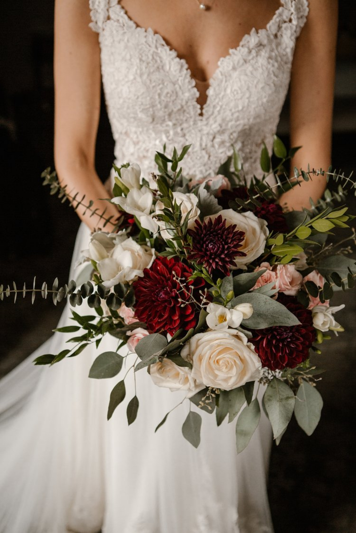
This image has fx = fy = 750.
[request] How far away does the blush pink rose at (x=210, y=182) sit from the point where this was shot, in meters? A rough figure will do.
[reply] 1.04 meters
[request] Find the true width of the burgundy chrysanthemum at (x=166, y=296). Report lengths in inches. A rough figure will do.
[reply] 4 inches
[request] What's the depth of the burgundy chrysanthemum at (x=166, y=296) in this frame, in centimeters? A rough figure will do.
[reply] 92 centimeters
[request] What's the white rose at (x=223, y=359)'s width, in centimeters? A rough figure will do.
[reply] 9 centimeters
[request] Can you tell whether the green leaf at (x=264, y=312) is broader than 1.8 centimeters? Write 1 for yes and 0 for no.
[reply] 1
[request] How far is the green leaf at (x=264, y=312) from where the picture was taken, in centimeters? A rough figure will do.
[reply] 92 centimeters
